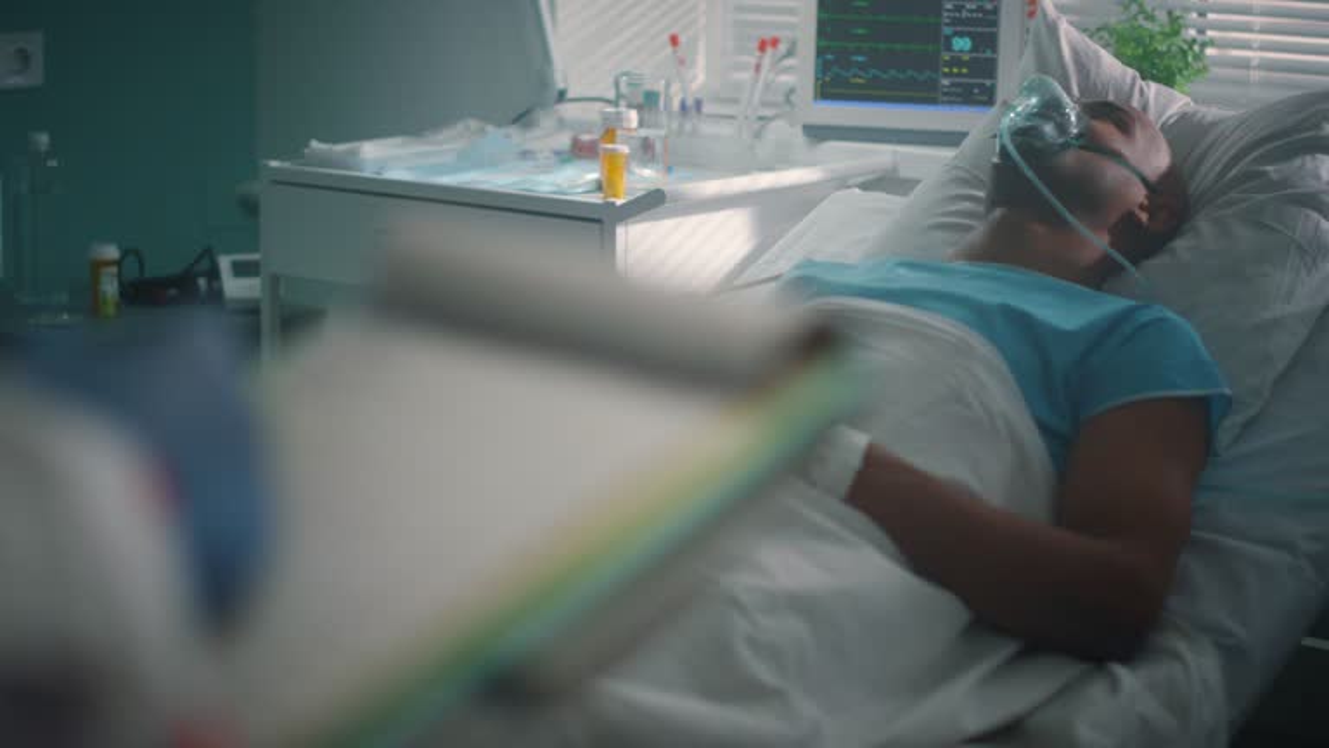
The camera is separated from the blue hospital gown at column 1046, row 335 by 215.4 cm.
